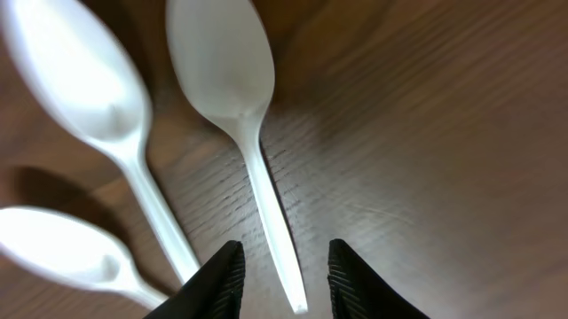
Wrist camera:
- Say whether the arm needs to shift left or right to align with the white plastic spoon at pixel column 51, row 243.
- Left
